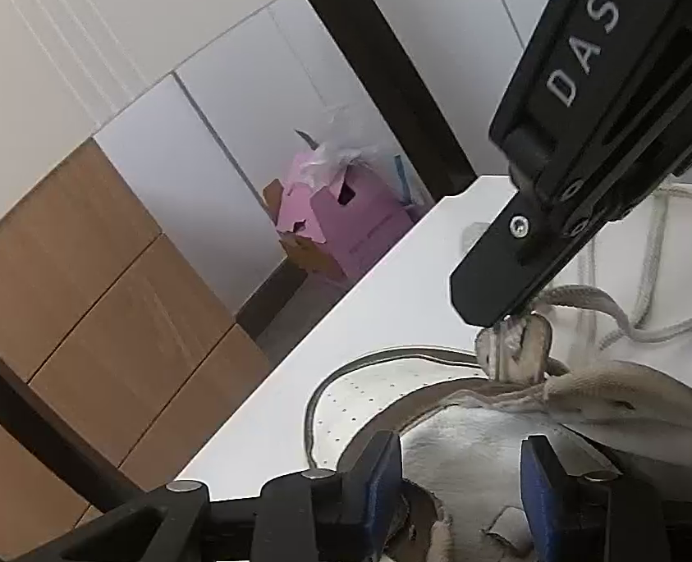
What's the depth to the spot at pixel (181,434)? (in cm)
68.7 cm
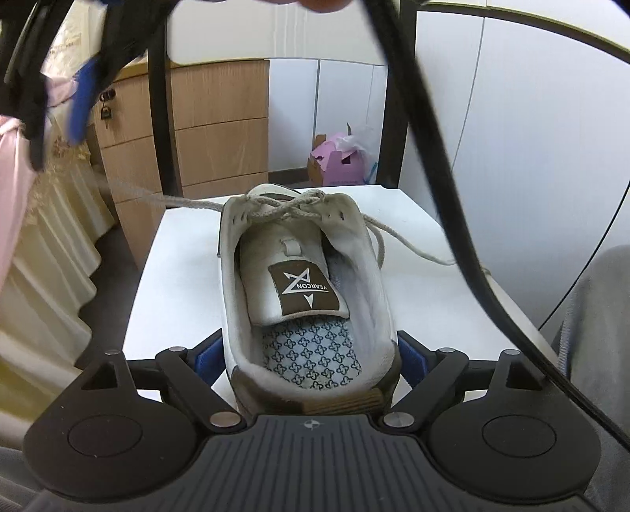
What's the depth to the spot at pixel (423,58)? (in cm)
52.6 cm
